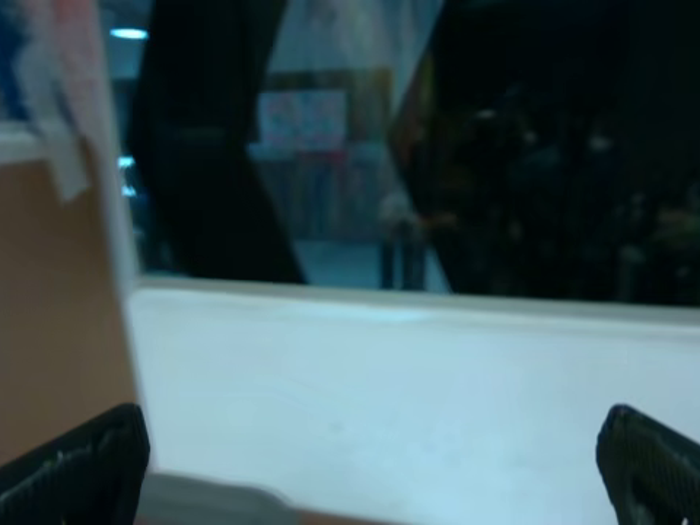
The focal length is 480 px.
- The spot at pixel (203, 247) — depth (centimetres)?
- 76.8 cm
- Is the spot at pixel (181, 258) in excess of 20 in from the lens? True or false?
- true
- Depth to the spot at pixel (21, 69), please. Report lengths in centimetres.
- 59.6 cm
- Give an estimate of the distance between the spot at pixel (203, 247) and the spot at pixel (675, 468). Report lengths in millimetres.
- 756 mm
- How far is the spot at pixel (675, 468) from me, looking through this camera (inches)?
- 2.7 in
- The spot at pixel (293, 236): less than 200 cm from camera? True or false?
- true
